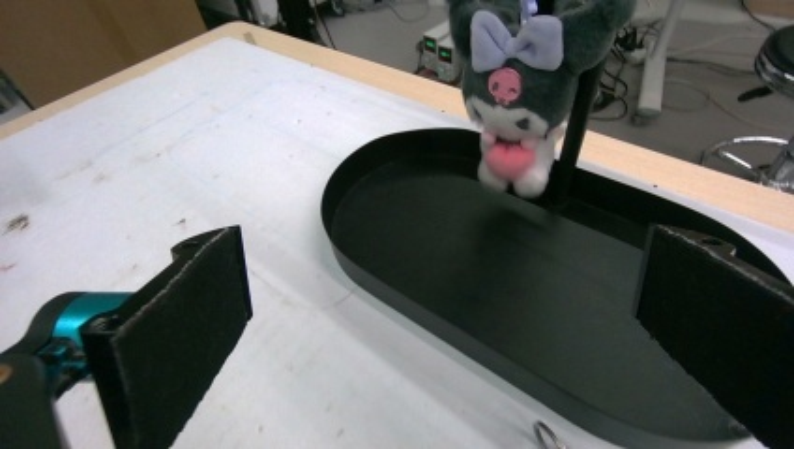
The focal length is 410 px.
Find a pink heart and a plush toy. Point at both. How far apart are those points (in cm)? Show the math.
Pink heart: pixel (508, 158), depth ≈ 23.9 cm
Plush toy: pixel (527, 51), depth ≈ 19.9 cm
Gap across the image ≈ 4.6 cm
Depth gap = 23.9 - 19.9 = 4.0 cm
Total distance = √(gap across the image² + depth gap²) = √(4.6² + 4.0²) = 6.1 cm
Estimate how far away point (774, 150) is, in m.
1.176
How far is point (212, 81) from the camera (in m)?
0.505
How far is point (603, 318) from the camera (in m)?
0.245
